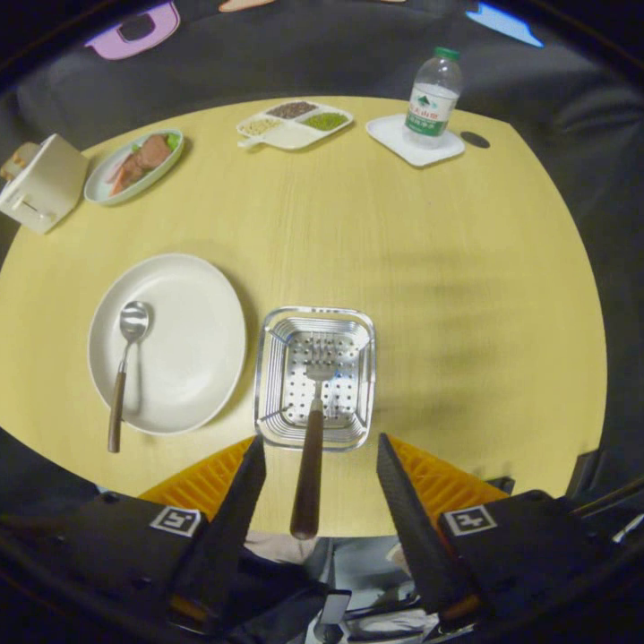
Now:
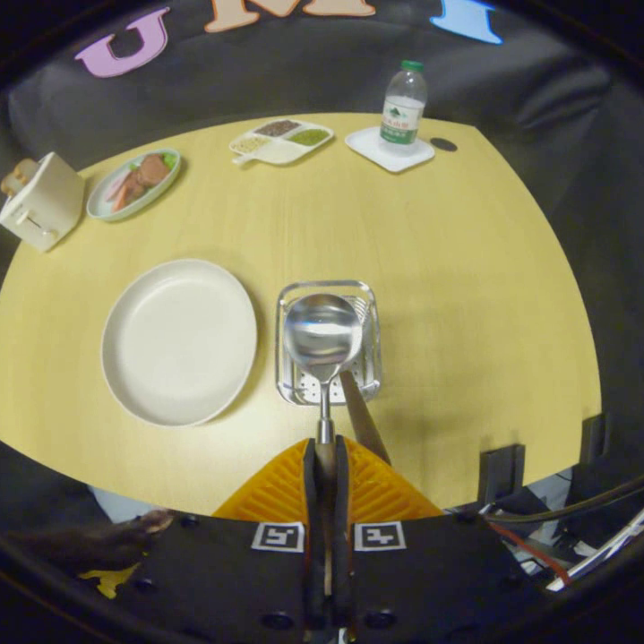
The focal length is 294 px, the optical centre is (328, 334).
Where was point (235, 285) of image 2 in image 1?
[225, 286]
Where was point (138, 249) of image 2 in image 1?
[132, 237]
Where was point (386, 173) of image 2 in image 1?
[408, 166]
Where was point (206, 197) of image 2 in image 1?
[207, 182]
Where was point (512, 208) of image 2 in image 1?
[541, 216]
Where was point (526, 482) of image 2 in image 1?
hidden
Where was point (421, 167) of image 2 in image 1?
[447, 163]
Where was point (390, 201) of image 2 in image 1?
[409, 197]
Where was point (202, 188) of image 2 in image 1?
[205, 171]
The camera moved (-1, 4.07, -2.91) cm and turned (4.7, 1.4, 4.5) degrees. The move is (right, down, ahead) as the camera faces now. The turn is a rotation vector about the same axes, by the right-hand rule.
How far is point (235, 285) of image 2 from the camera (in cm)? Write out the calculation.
Match in image 1: (225, 286)
Lens distortion: too large to triangulate
Depth ≈ 31.9 cm
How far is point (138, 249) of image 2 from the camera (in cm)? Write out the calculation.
Match in image 1: (132, 237)
Lens distortion: too large to triangulate
Depth ≈ 37.8 cm
